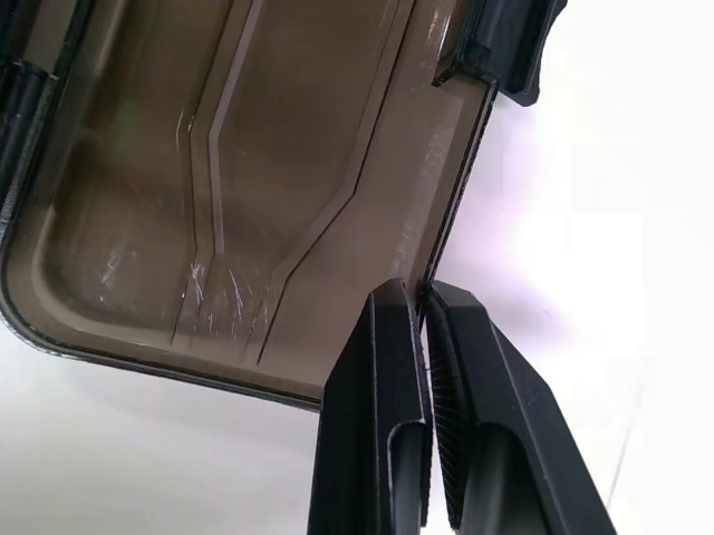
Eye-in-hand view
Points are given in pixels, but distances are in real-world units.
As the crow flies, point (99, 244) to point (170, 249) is 1.6 centimeters.
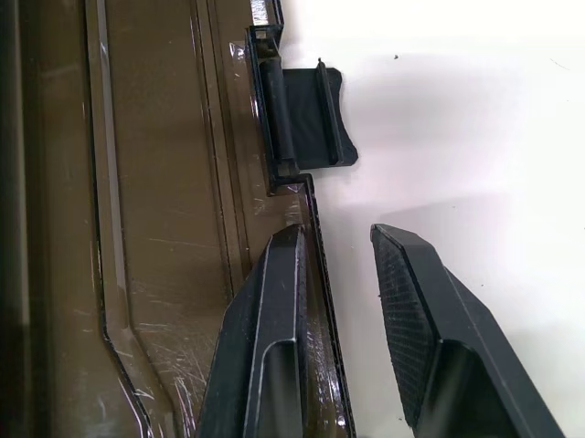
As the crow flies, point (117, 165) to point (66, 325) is 4.4 centimeters.
